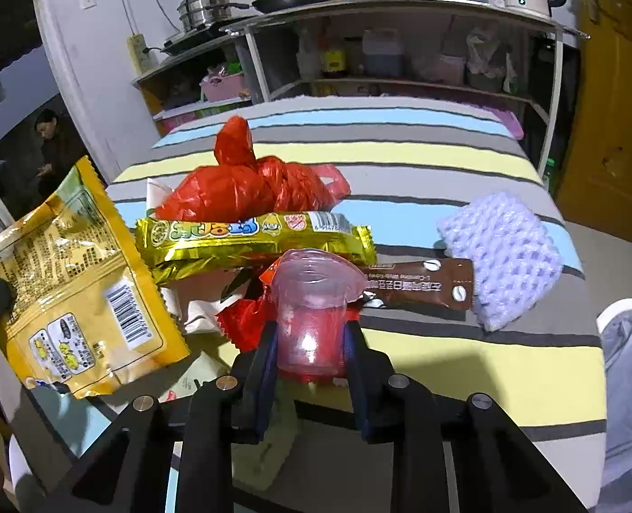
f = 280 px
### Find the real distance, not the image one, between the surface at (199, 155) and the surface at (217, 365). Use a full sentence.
Measured point to point, the surface at (199, 155) and the surface at (217, 365) are 29.5cm apart.

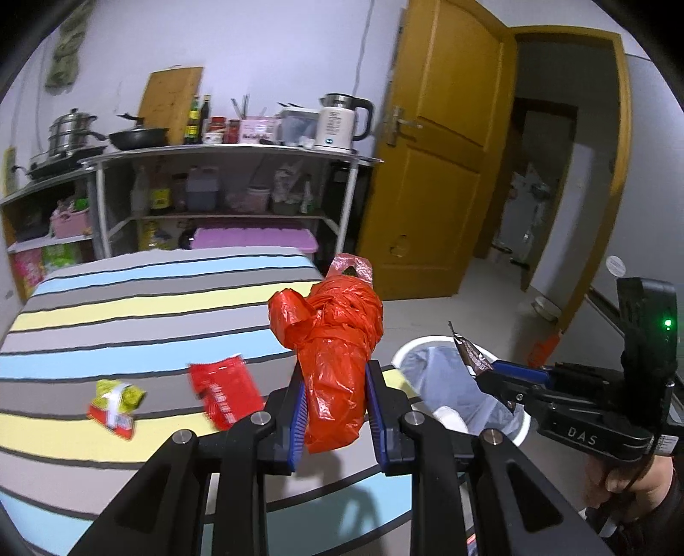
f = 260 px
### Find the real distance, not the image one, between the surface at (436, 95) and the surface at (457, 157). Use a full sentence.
Measured point to point, the surface at (436, 95) and the surface at (457, 157) are 34.0cm apart.

